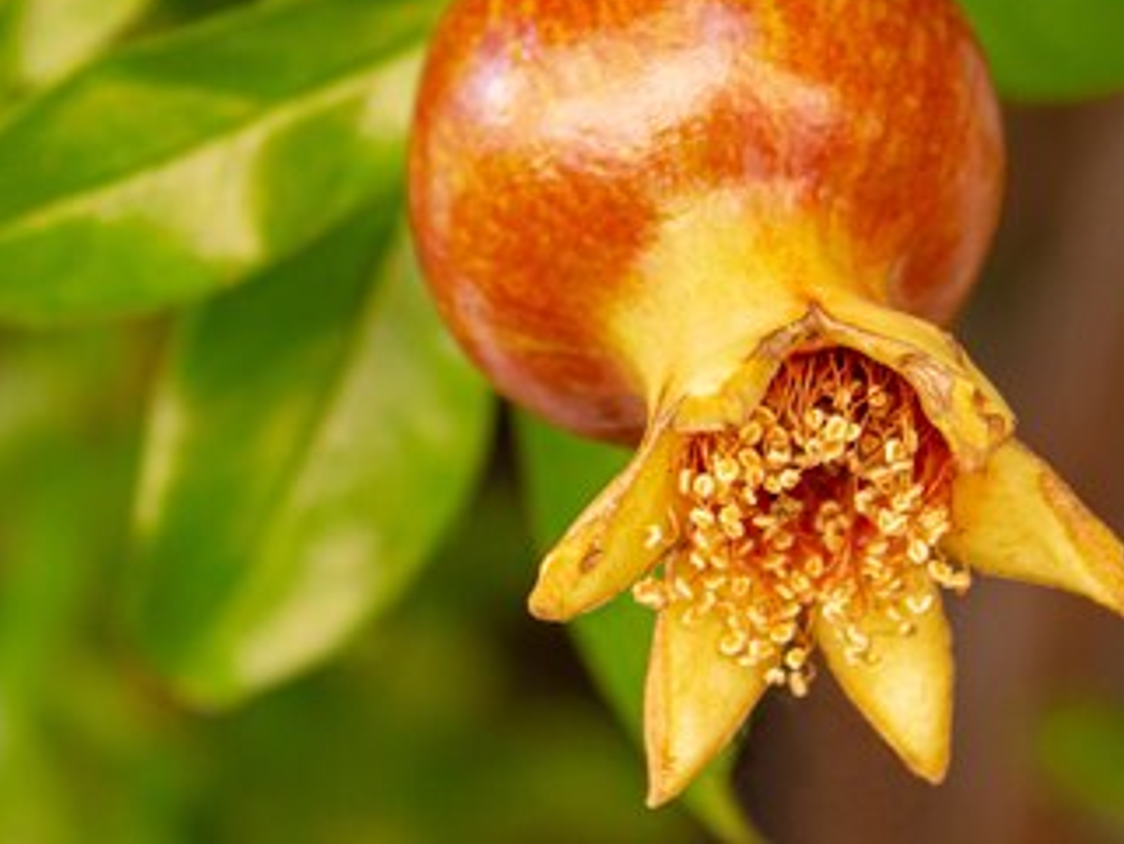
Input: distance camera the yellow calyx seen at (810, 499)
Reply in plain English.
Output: Seen from the camera, the yellow calyx seen at (810, 499) lies at a depth of 24.7cm.
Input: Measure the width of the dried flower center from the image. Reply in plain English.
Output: Side to side, the width of the dried flower center is about 1.9cm.
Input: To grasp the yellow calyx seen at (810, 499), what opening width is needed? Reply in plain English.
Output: Measured across, the yellow calyx seen at (810, 499) comes to 3.9cm.
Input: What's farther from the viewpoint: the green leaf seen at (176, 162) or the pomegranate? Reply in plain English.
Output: Between the green leaf seen at (176, 162) and the pomegranate, the more distant from the lens is the green leaf.
